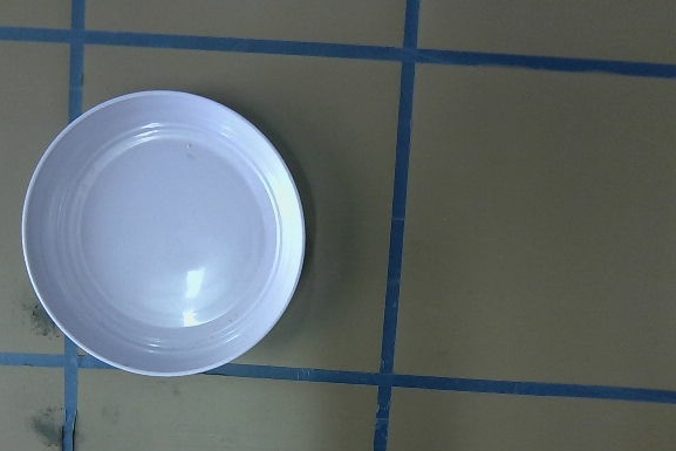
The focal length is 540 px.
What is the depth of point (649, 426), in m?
0.42
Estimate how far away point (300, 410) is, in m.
0.42
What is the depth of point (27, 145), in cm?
40.5
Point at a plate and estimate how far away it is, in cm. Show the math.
Location: (164, 233)
Edge pixels: (163, 90), (163, 375)
Apparent size = 375 - 90 = 285 px
True size ≈ 20.1 cm
Depth = focal length × true size / apparent size = 540 × 20.1 / 285 = 38.1 cm
